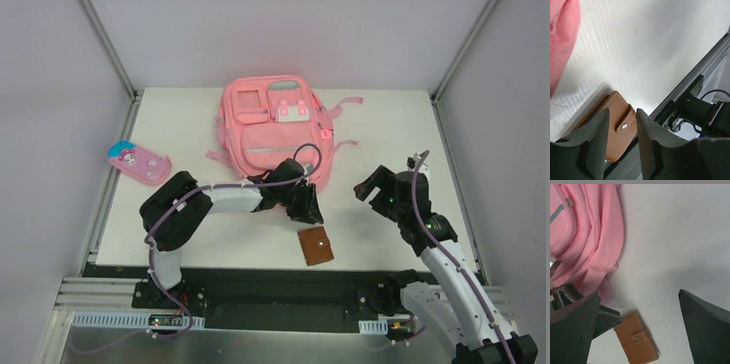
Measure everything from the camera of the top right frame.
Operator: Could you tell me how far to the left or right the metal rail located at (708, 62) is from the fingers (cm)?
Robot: 24 cm to the right
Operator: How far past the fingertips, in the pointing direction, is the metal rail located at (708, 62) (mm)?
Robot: 261 mm
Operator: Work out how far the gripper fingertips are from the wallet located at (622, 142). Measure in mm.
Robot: 89 mm
